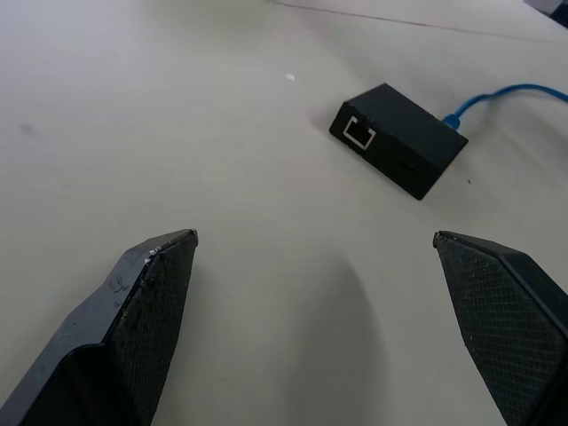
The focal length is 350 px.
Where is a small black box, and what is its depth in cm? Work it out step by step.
Location: (382, 124)
Edge pixels: (350, 99), (443, 170)
Apparent size = sqrt((443 - 350)^2 + (170 - 99)^2) = 117 px
Real size ≈ 5.3 cm
Depth = focal length * real size / apparent size = 350 * 5.3 / 117 = 15.9 cm
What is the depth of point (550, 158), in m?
0.244
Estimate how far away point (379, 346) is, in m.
0.109
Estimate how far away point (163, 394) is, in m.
0.081
